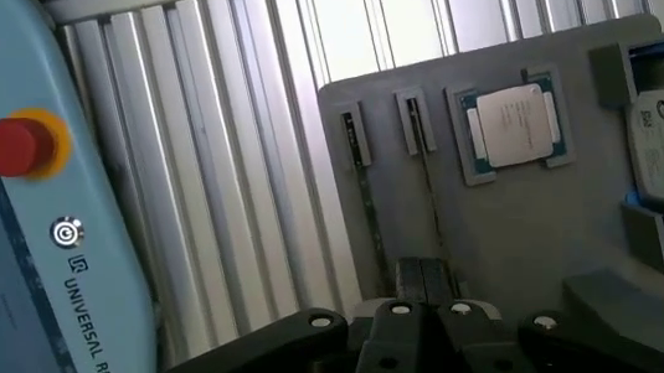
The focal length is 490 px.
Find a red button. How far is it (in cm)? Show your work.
Position in the image: (20, 145)
Endpoints: (20, 118), (20, 175)
Span in the image = 175 − 118 = 57 px
Actual span ≈ 2.8 cm
Distance from the camera = focal length × actual span ÷ span in the image = 490 × 2.8 ÷ 57 = 24.1 cm
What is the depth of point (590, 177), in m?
0.288
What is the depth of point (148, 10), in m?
0.289
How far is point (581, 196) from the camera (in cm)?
28.9
